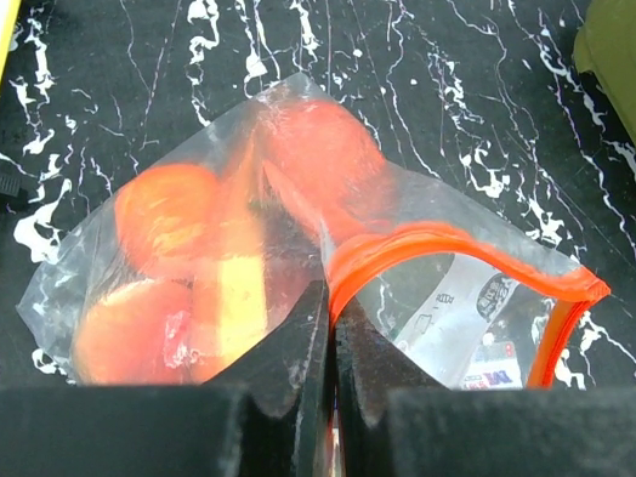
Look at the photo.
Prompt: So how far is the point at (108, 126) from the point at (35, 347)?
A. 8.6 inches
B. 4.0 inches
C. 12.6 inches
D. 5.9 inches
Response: D.

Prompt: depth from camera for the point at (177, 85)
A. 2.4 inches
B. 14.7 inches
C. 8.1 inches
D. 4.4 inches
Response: B.

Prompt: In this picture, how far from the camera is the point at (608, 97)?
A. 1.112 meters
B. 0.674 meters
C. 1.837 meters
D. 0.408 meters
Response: D.

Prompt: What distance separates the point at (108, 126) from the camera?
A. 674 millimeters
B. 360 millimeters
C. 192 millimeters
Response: B.

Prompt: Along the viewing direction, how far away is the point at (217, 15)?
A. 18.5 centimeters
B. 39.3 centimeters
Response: B.

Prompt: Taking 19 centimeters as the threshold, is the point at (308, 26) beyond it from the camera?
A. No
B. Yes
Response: B.

